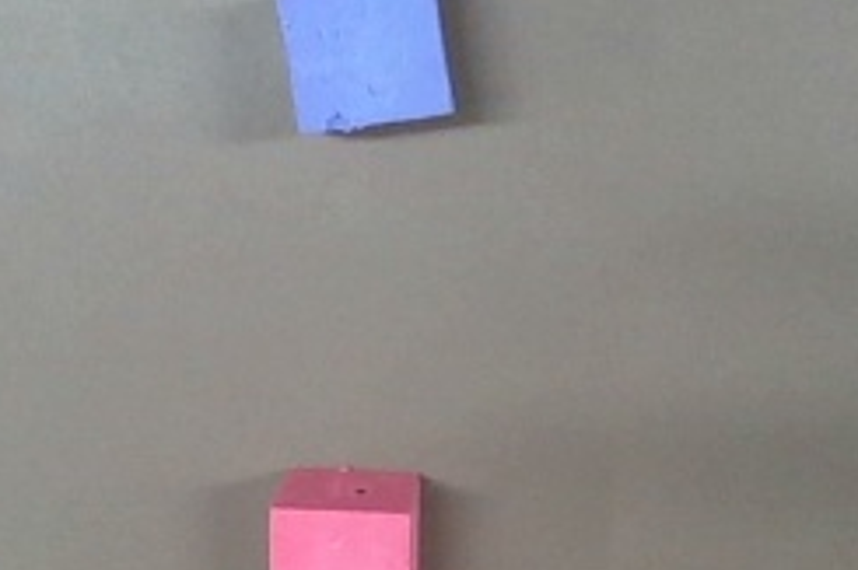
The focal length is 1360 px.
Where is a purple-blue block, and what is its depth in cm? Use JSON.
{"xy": [362, 33], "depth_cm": 53.2}
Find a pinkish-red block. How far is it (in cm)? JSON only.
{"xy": [348, 526], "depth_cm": 57.2}
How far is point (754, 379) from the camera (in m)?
0.604
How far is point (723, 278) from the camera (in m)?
0.597
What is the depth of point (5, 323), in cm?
62.3
